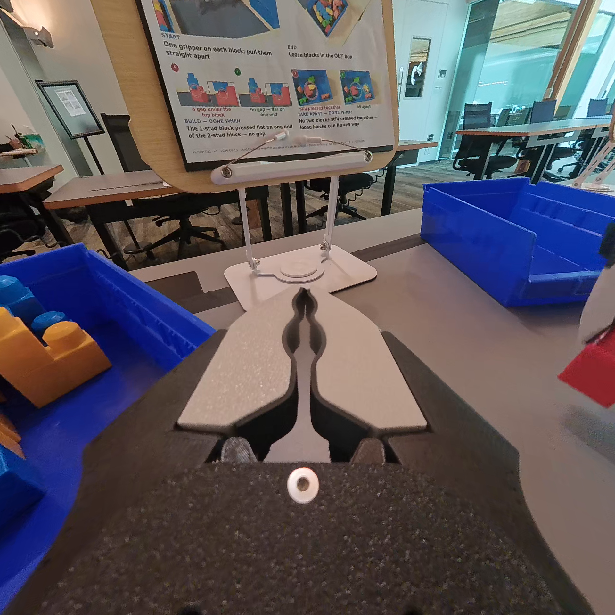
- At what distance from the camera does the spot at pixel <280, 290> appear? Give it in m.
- roughly 0.391m
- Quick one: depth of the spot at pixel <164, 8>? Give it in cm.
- roughly 24.7cm
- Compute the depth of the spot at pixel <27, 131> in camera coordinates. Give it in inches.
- roughly 115.8in
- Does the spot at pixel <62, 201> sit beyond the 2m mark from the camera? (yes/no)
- no
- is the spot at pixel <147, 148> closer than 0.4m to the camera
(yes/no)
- yes
